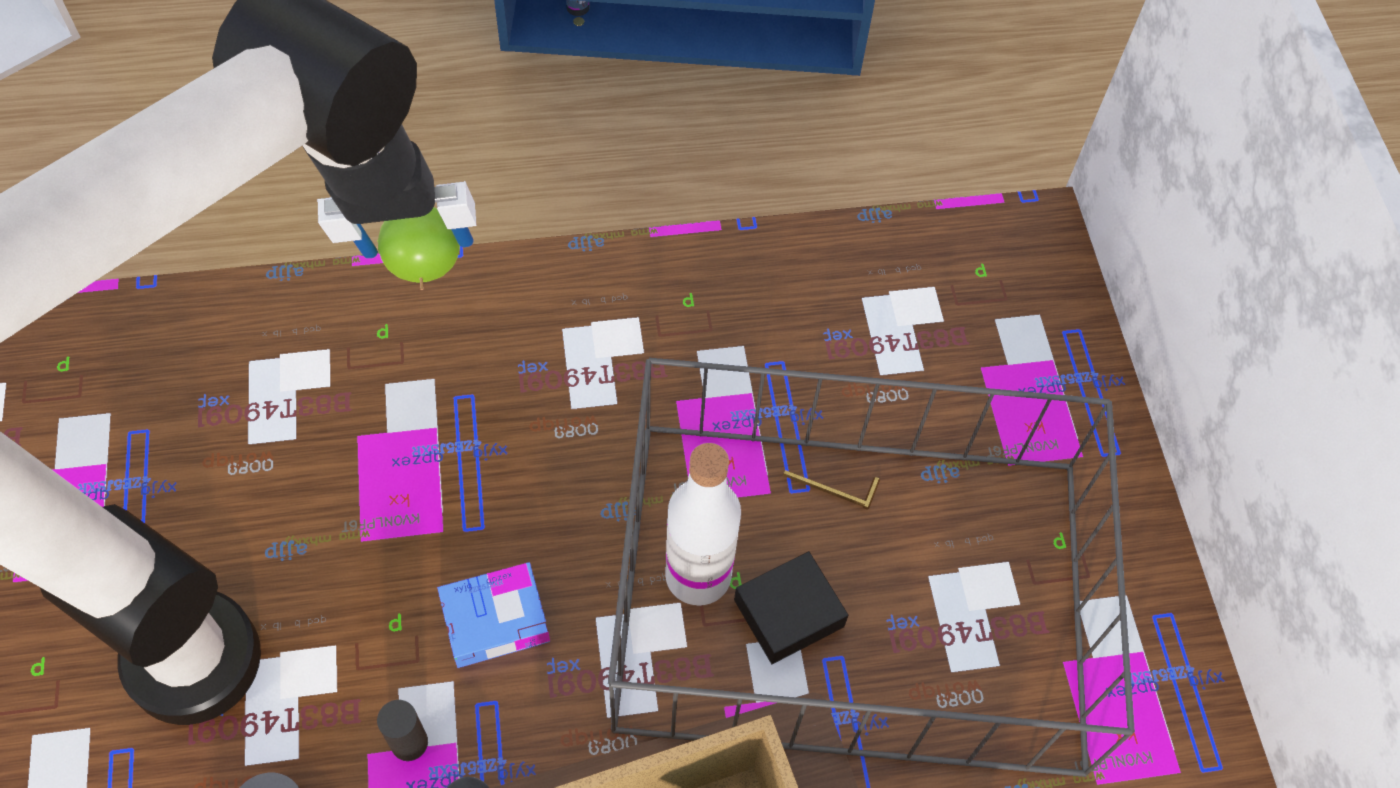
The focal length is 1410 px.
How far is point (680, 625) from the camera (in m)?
1.253
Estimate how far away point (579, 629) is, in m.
1.248
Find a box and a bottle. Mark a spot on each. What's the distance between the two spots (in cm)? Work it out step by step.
Box: pixel (790, 607), depth: about 123.1 cm
Bottle: pixel (702, 529), depth: about 113.1 cm
Offset across the image: about 10.9 cm
Depth offset = 123.1 - 113.1 = 10.0 cm
Distance = sqrt(offset across the image^2 + depth offset^2) = sqrt(10.9^2 + 10.0^2) = 14.8 cm
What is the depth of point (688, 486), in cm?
110.8
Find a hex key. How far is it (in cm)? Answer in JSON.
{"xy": [835, 492], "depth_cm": 131.6}
